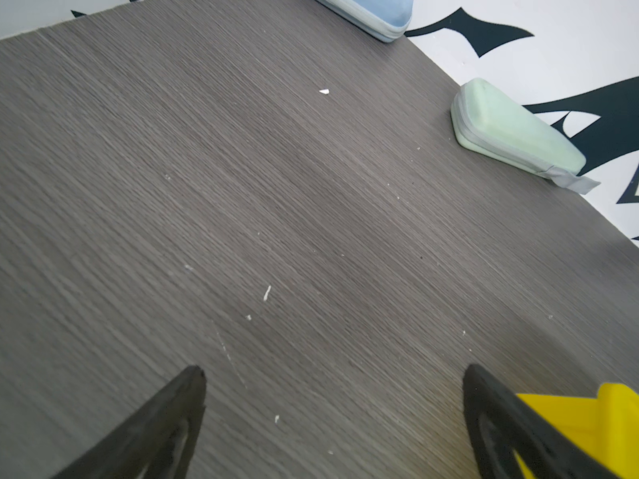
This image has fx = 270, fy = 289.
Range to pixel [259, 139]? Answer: Close to 22.5 cm.
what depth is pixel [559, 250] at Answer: 31.8 cm from the camera.
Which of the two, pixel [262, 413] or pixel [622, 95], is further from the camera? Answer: It's pixel [622, 95].
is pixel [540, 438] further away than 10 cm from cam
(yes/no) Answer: no
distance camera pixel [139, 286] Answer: Maybe 15.7 cm.
